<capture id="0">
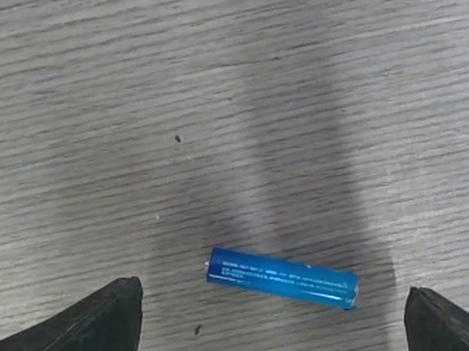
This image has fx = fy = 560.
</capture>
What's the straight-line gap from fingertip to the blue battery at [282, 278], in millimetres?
7 mm.

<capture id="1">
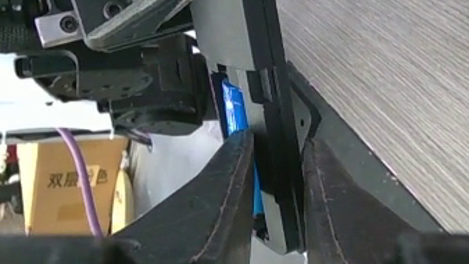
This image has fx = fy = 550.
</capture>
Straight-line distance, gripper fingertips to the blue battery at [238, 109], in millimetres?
15 mm.

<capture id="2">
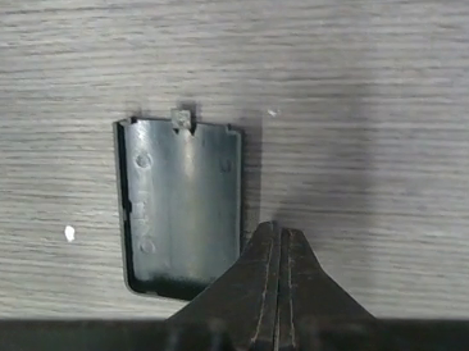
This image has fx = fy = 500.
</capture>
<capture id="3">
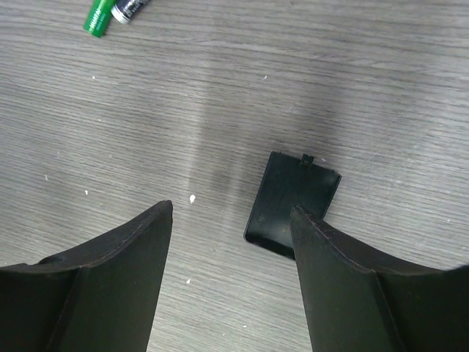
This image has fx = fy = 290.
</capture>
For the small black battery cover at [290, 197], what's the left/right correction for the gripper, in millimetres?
Right by 34 mm.

